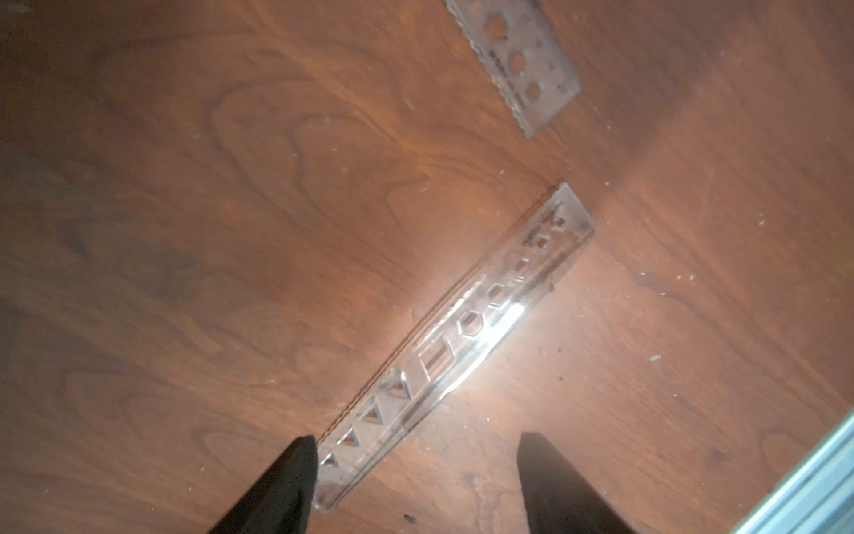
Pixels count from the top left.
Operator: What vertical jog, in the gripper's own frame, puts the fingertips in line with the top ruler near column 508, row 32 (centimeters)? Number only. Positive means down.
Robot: -12
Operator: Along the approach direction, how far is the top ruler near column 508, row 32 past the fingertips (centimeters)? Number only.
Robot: 9
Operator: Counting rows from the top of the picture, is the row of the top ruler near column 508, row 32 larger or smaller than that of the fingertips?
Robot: Smaller.
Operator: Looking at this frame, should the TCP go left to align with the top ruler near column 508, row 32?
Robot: No.
